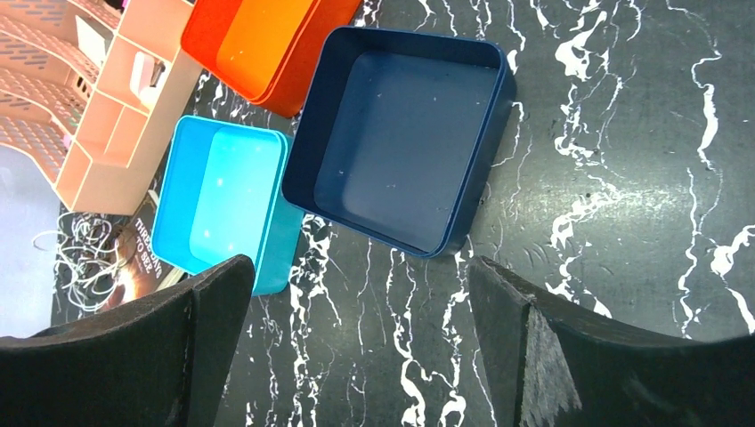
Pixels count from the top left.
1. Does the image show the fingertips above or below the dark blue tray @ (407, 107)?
Below.
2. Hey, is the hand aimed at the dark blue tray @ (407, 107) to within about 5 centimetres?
No.
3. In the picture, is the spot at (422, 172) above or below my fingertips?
Above.
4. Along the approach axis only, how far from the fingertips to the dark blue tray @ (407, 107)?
25.7 centimetres.
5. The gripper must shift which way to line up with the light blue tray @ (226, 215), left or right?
Left.
